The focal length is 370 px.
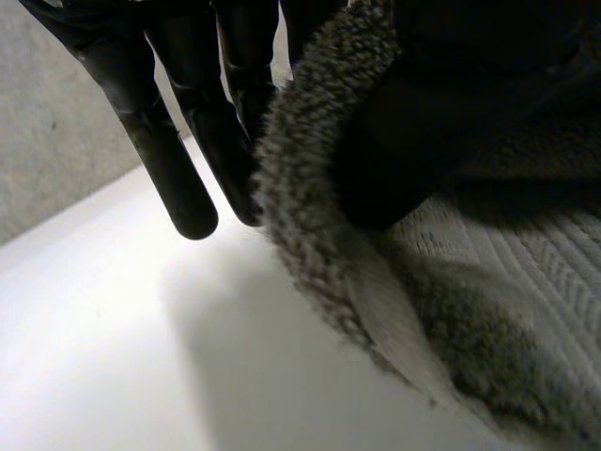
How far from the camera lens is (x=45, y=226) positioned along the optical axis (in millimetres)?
469

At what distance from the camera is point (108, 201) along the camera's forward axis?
1.464 feet

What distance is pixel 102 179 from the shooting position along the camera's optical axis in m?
0.54

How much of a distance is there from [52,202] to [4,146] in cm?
8.7

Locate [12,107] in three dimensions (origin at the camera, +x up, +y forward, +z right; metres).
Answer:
(0.153, 0.462, -0.365)

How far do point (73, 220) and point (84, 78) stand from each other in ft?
0.67

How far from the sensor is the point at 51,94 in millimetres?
480

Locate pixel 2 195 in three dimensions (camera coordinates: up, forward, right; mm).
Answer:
(43, 478, -391)

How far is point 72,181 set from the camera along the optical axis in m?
0.52

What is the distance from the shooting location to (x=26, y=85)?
0.46 metres

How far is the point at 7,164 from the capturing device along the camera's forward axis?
0.47m

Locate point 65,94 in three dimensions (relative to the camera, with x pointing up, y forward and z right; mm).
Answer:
(179, 488, -316)

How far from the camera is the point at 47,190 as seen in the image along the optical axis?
0.50m

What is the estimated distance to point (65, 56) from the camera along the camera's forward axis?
47.8 centimetres
